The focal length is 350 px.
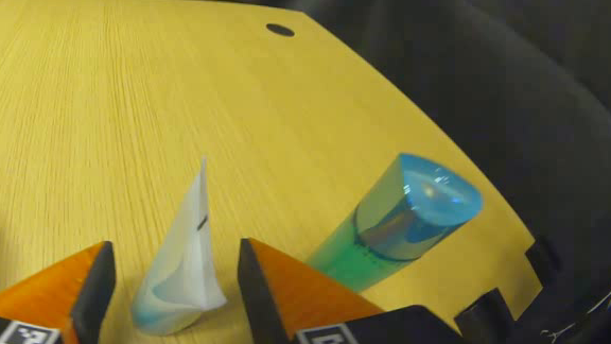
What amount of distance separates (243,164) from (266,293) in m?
0.187

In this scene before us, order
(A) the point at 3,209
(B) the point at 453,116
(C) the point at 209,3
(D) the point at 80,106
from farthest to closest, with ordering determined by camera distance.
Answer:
(B) the point at 453,116
(C) the point at 209,3
(D) the point at 80,106
(A) the point at 3,209

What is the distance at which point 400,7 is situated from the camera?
2.283 ft

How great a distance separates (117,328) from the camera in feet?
0.508

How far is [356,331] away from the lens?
88mm

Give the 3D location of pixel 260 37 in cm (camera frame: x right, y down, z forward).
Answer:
(-6.4, -24.4, 50.7)

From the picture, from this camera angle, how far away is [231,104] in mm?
346

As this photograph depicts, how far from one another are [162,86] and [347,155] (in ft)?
0.702

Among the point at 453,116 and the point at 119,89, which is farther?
the point at 453,116

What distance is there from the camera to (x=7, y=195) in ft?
0.543

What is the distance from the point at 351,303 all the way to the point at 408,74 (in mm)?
844

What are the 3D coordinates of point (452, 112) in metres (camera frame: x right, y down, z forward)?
(0.461, -0.173, 0.960)

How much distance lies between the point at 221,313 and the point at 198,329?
19 mm

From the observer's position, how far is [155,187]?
9.22 inches

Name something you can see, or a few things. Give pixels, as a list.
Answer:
- white tube (179, 270)

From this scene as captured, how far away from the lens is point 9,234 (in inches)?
5.95

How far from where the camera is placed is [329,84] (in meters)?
0.469

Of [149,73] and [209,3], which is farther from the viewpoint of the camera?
[209,3]
